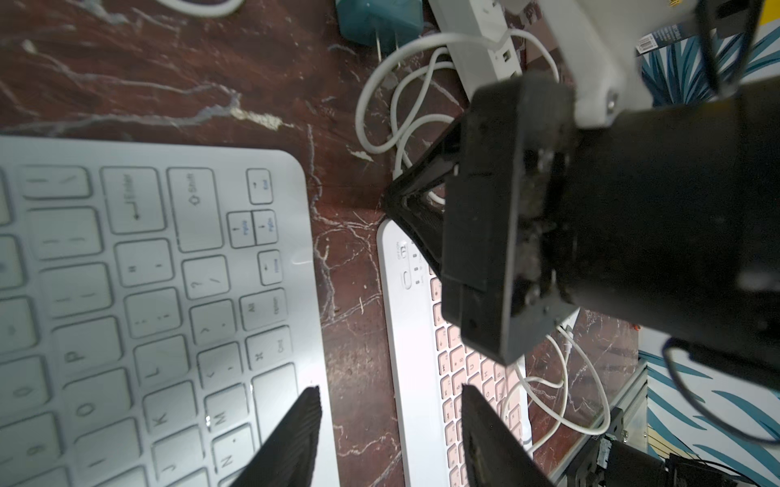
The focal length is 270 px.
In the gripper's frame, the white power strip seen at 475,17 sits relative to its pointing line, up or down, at 12.8 cm up.
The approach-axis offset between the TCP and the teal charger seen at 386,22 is 10.4 cm.
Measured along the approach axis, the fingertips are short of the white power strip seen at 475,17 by 14.5 cm.
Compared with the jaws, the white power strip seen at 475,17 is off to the right.
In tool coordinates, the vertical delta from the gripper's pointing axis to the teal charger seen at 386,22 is 11.8 cm up.
